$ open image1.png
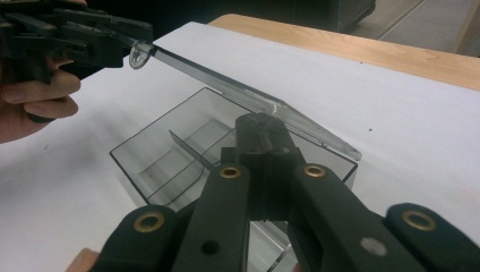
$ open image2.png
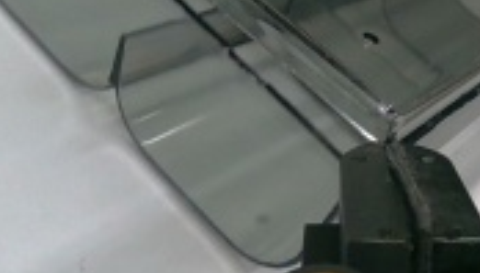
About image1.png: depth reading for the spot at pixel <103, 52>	17.3 cm.
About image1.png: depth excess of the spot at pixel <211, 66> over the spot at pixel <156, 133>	14.2 cm.
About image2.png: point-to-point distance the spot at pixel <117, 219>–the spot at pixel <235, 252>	2.8 cm.
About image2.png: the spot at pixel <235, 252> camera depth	14.0 cm.
